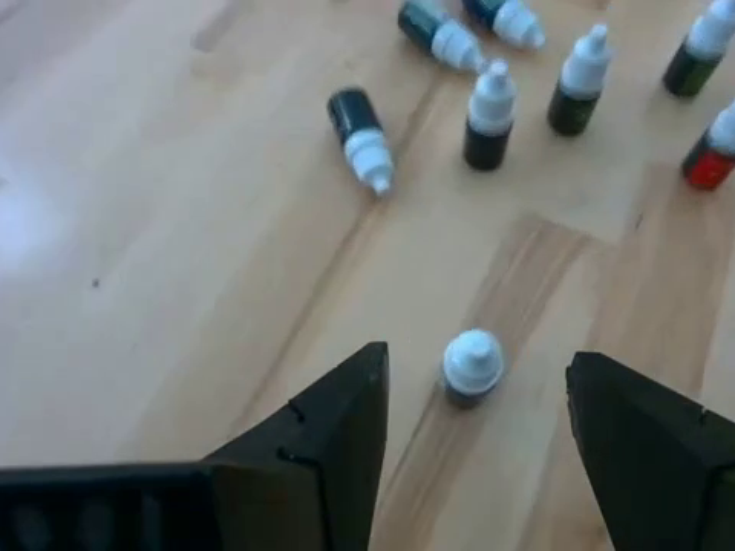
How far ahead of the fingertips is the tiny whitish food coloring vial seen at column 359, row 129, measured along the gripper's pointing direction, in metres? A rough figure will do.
0.11 m
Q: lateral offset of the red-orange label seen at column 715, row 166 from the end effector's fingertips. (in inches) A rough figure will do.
4 in right
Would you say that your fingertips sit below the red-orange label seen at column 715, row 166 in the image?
Yes
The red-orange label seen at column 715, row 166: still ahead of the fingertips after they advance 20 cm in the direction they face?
No
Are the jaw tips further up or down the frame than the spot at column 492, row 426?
Up
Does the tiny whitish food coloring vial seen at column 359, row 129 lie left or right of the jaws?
Left
